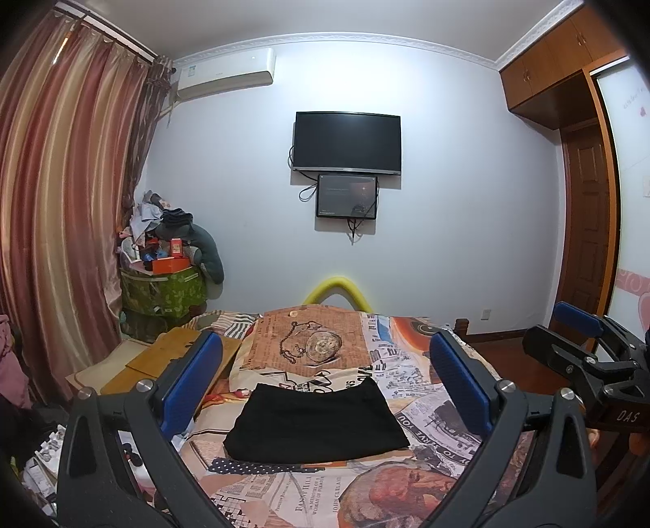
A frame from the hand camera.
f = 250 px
Measured from the camera, is the TV located at (347, 142) farther than the small black garment located at (315, 424)?
yes
Please verify whether the lens is less than 1.2 m from the yellow foam arch located at (337, 290).
no
What's the distance to the patterned bedspread located at (426, 410) from the camera position?
0.45 m
The yellow foam arch located at (337, 290) and the TV located at (347, 142): distance?
1.03 m
